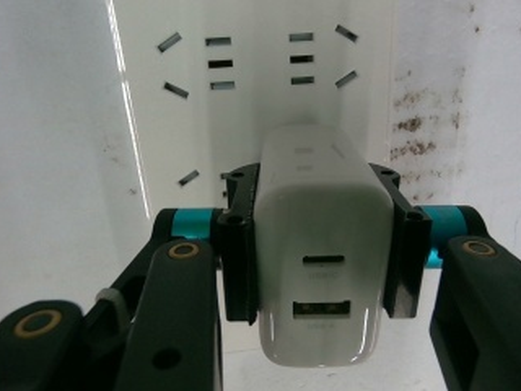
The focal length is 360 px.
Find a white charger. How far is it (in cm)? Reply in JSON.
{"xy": [324, 201], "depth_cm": 7.6}
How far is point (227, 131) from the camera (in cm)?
11.4
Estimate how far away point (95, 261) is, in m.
0.153
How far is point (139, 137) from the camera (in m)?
0.112
